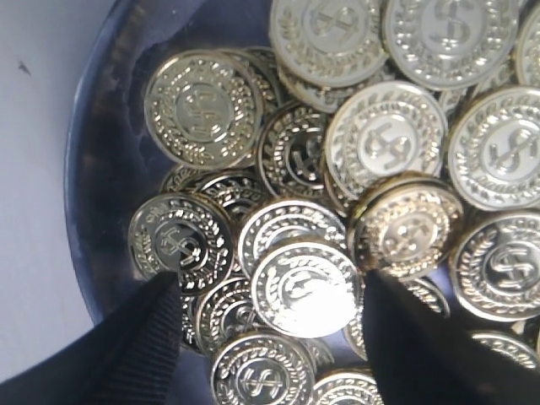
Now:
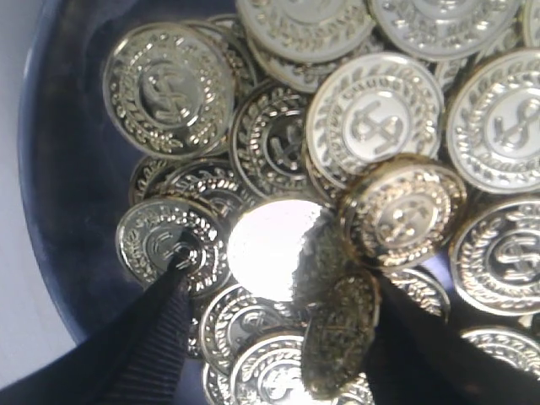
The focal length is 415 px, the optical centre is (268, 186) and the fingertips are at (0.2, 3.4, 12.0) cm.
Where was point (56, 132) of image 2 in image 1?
[101, 141]
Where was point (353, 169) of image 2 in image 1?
[365, 181]
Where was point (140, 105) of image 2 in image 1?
[177, 122]
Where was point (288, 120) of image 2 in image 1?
[309, 136]
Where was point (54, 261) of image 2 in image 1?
[87, 258]
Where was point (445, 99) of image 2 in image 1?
[449, 124]
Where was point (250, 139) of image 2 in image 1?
[274, 151]
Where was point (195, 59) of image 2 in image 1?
[228, 82]
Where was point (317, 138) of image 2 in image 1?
[335, 153]
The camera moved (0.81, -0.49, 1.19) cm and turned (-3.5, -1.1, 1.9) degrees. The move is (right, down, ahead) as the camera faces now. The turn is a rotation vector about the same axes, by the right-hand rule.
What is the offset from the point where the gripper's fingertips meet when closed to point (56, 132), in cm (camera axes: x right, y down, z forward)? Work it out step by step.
Same point in image 1: (101, 141)
Lens distortion: small
Without the rotation = (101, 141) rotated by (3.5, 1.1, -1.9) degrees = (107, 121)
Disparity in x = 107 - 56 = 51 px
Pixels from centre = 107 - 268 = -161 px
Depth = (focal length * move right - pixels from centre * move ahead) / disparity = (415 * 0.81 - (-161) * 1.19) / 51 = (336.15 - (-191.59)) / 51 = 527.74 / 51 = 10.3 cm
Right of the camera = (x - centre x) * depth / focal length = (56 - 268) * 10.3 / 415 = -5.3 cm
Down from the camera = (y - centre y) * depth / focal length = (132 - 186) * 10.3 / 415 = -1.3 cm
From the fingertips = (right, down, depth) - fingertips = (-5.3, -1.3, 10.3) - (0.2, 3.4, 12.0) = (-5.5, -4.7, -1.7) cm
Between the fingers? no
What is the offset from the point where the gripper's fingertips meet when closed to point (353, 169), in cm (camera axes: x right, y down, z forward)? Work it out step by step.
Same point in image 1: (365, 181)
Lens distortion: small
Without the rotation = (365, 181) rotated by (3.5, 1.1, -1.9) degrees = (373, 152)
Disparity in x = 373 - 353 = 20 px
Pixels from centre = 373 - 268 = 105 px
Depth = (focal length * move right - pixels from centre * move ahead) / disparity = (415 * 0.81 - 105 * 1.19) / 20 = (336.15 - 124.95) / 20 = 211.2 / 20 = 10.6 cm
Right of the camera = (x - centre x) * depth / focal length = (353 - 268) * 10.6 / 415 = 2.2 cm
Down from the camera = (y - centre y) * depth / focal length = (169 - 186) * 10.6 / 415 = -0.4 cm
From the fingertips = (right, down, depth) - fingertips = (2.2, -0.4, 10.6) - (0.2, 3.4, 12.0) = (2.0, -3.8, -1.4) cm
Between the fingers? no
